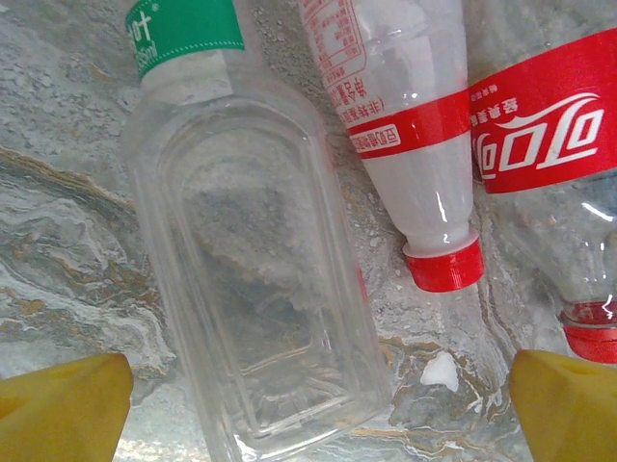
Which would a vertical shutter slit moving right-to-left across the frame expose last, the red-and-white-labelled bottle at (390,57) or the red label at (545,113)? The red-and-white-labelled bottle
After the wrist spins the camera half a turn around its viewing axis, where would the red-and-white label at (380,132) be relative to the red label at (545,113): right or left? Right
